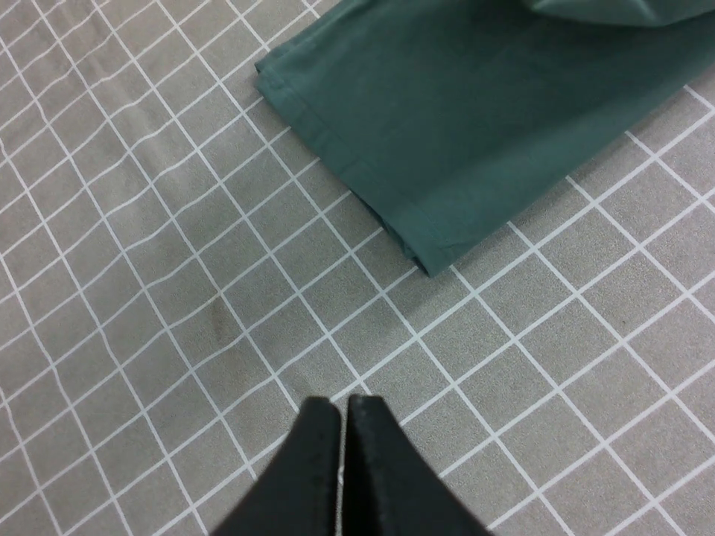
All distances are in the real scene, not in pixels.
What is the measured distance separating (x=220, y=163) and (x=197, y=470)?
0.762ft

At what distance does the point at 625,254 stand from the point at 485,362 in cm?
10.9

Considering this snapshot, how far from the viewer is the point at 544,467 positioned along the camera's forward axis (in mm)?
398

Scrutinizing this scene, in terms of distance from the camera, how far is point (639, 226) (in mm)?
430

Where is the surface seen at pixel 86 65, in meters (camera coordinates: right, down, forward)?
(-0.242, -0.181, 0.596)

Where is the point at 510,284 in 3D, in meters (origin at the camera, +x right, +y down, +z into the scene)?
(0.098, 0.011, 0.438)

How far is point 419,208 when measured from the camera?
46.5 centimetres

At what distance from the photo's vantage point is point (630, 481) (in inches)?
15.16

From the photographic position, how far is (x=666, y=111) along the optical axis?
44.9 centimetres

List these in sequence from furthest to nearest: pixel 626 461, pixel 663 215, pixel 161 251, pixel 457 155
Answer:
pixel 161 251, pixel 457 155, pixel 663 215, pixel 626 461

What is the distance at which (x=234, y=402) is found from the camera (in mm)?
459

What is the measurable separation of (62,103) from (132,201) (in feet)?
0.437

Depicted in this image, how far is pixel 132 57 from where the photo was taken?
1.919 feet

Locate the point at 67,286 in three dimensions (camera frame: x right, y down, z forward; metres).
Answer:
(-0.231, 0.015, 0.528)

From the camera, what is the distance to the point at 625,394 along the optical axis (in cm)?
40.0

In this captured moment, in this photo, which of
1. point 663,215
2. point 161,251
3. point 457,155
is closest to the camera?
point 663,215

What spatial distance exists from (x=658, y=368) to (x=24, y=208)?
0.499 meters

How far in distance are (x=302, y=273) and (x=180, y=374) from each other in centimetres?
11.3

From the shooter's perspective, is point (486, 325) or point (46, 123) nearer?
point (486, 325)

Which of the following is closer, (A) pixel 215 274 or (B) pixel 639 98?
(B) pixel 639 98

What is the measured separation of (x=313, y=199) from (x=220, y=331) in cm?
11.8

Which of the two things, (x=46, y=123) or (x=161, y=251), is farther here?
(x=46, y=123)

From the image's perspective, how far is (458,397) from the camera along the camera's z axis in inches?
16.67
